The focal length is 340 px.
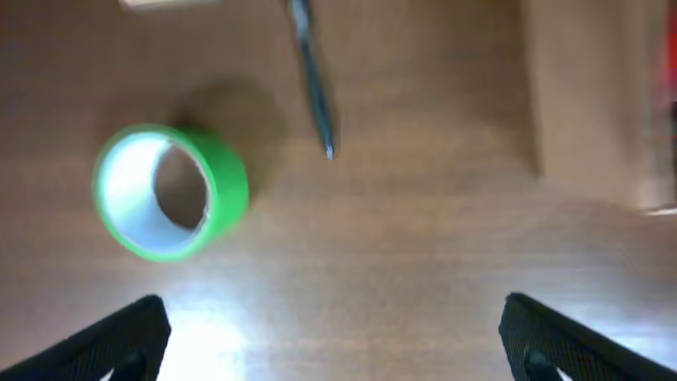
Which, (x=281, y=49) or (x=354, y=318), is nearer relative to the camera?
(x=281, y=49)

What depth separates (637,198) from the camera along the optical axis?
152 millimetres

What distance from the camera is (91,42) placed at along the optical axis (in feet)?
0.879

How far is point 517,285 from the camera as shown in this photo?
245mm

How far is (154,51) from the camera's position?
261mm

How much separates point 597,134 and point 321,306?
0.696ft

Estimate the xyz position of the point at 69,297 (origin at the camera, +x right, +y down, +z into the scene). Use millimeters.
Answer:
(-244, 96, 307)

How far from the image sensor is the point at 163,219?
268 mm

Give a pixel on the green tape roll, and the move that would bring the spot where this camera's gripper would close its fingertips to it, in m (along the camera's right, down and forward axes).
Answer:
(170, 191), offset (-0.135, -0.034, 0.180)

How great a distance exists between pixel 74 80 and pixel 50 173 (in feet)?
0.270

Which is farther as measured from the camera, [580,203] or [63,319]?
[63,319]

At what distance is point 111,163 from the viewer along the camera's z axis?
22.8 cm

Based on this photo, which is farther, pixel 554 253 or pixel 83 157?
pixel 83 157

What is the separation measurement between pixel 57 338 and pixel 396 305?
313mm

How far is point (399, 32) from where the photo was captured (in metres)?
0.233

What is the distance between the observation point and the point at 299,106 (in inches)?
9.86

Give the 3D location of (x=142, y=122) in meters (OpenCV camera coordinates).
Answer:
(-0.157, -0.055, 0.271)

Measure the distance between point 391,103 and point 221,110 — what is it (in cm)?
12.8
